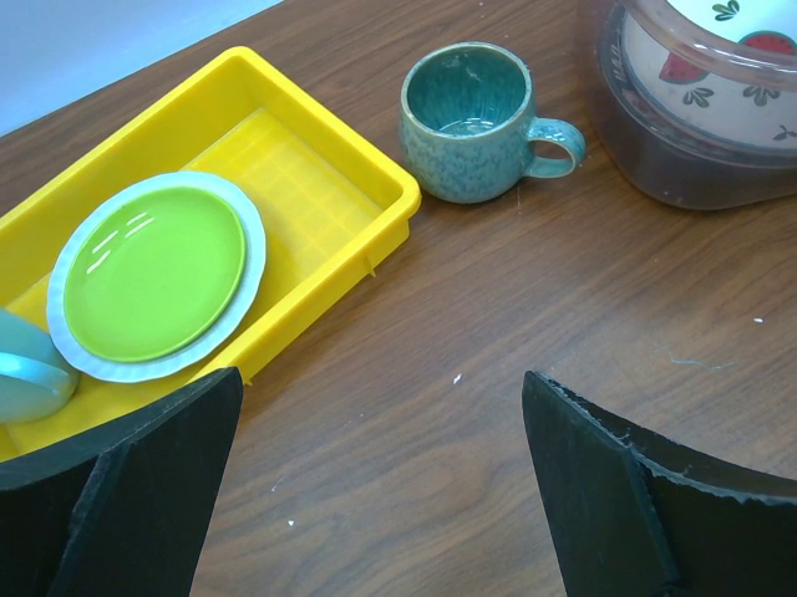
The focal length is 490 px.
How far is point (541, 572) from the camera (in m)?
0.296
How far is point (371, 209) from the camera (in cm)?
41.1
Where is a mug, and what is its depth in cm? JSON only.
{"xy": [457, 108], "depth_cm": 41.4}
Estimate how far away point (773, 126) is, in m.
0.311
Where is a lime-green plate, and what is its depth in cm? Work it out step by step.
Position in the image: (153, 276)
Opposite edges: (83, 346), (226, 203)
Size in pixels = √((226 − 83)² + (346 − 203)²) = 202 px
Real size ≈ 14.9 cm
Depth = focal length × real size ÷ size in pixels = 490 × 14.9 ÷ 202 = 36.1 cm
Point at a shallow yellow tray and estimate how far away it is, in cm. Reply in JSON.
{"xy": [336, 202], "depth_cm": 42.0}
